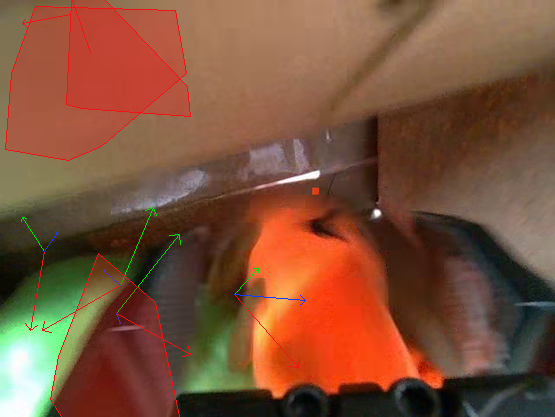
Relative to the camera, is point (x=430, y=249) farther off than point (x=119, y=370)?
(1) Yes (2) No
(1) Yes
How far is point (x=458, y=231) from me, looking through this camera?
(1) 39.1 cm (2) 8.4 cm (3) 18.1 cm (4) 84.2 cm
(2) 8.4 cm
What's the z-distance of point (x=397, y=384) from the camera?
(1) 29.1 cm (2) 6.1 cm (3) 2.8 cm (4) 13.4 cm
(2) 6.1 cm
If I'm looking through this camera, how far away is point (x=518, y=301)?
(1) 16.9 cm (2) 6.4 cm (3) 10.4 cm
(2) 6.4 cm
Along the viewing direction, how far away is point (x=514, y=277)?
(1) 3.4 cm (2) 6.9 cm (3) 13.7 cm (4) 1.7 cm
(2) 6.9 cm
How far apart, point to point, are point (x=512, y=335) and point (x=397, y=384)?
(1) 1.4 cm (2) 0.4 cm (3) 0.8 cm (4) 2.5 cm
(4) 2.5 cm
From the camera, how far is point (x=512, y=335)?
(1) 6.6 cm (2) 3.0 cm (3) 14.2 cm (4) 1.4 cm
(1) 6.6 cm
